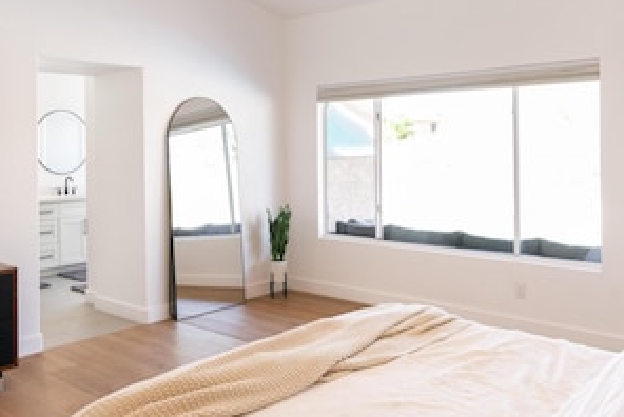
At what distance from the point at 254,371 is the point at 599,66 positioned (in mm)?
3726

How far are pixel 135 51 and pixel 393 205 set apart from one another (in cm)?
273

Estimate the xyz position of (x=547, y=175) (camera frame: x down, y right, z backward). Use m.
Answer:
(-0.28, 1.77, -5.20)

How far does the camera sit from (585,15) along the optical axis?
15.4 feet

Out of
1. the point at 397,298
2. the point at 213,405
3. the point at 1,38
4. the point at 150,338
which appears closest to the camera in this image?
the point at 213,405

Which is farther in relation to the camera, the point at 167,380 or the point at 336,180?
the point at 336,180

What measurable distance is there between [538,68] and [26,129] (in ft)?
12.6

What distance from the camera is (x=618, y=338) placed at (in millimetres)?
4869

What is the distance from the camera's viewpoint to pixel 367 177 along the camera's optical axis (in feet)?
20.1

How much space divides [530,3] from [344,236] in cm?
263

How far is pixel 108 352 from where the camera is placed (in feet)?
14.7

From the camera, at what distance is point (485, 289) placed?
5.38 meters

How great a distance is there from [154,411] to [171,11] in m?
4.12

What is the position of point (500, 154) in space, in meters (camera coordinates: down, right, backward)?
(-0.46, 1.48, -5.38)

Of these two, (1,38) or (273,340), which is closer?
(273,340)

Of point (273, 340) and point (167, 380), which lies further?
point (273, 340)

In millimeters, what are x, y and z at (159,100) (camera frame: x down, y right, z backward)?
(-918, -1300, -5140)

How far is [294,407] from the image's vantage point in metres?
2.01

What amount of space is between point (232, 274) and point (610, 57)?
3510 mm

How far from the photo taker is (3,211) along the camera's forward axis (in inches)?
162

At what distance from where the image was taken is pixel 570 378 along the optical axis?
7.75 feet

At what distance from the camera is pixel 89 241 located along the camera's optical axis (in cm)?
561

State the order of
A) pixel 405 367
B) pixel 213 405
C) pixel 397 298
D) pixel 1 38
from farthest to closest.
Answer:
pixel 397 298 → pixel 1 38 → pixel 405 367 → pixel 213 405
